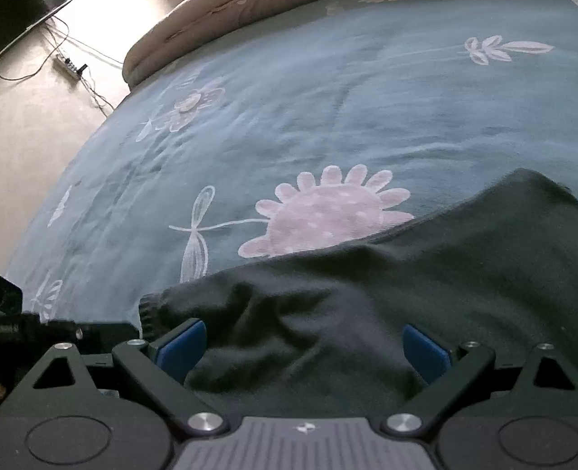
the spot at (468, 131) z-depth = 25.0 cm
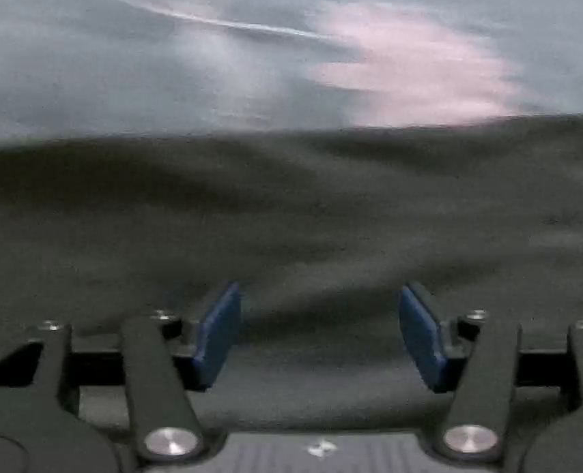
the spot at (15, 176) z-depth = 16.2 cm
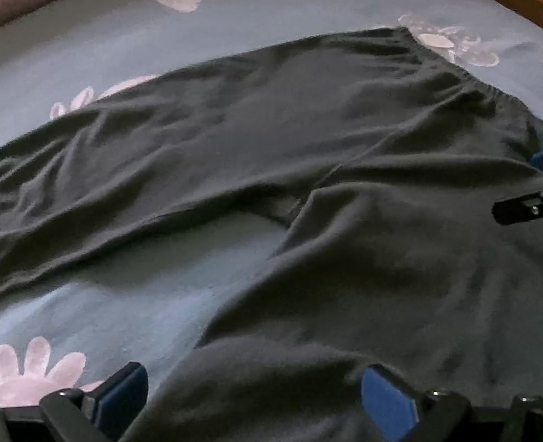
the spot at (442, 277) z-depth = 23.5 cm
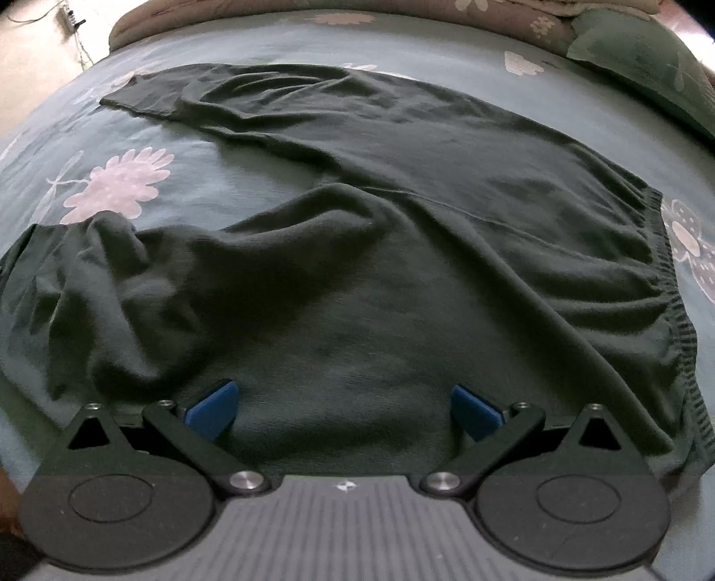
the spot at (619, 238) z-depth = 18.2 cm
